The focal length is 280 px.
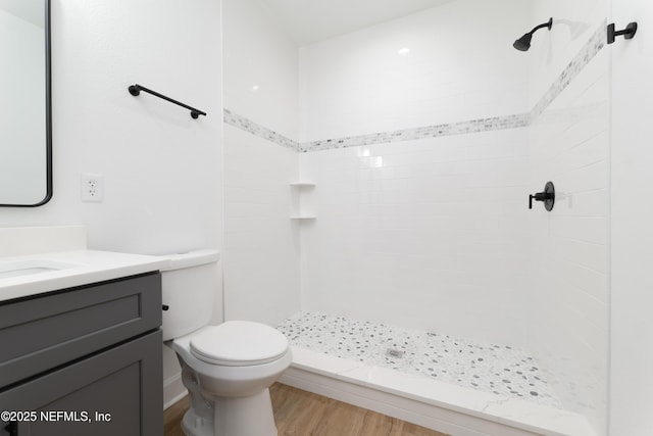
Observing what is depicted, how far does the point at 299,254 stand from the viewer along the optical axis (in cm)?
253

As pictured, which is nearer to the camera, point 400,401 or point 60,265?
point 60,265

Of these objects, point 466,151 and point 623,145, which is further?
point 466,151

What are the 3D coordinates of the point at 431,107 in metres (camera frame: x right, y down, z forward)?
(0.77, -0.81, 2.05)

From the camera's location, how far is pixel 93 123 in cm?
112

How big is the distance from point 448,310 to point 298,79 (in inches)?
90.1

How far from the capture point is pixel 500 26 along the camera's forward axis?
1852mm

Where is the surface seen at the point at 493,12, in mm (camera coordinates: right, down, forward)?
(1120, -1377, 1864)

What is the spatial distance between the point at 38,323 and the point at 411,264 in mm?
2000

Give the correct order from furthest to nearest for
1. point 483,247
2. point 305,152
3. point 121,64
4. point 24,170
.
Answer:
1. point 305,152
2. point 483,247
3. point 121,64
4. point 24,170

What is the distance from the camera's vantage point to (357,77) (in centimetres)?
229

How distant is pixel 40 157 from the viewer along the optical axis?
3.22 feet

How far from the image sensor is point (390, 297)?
2211 millimetres

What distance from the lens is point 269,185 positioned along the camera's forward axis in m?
2.14

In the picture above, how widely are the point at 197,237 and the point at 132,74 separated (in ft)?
2.73

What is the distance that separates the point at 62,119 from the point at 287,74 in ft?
5.57

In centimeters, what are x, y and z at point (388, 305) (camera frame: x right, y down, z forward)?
(49, 70, 222)

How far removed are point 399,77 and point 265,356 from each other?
2109mm

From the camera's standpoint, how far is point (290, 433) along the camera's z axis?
1245mm

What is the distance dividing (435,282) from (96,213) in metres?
2.04

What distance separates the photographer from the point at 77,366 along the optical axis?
64 centimetres

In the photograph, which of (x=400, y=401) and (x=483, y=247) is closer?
(x=400, y=401)

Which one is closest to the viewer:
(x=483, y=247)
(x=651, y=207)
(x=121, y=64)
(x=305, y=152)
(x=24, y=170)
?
(x=651, y=207)
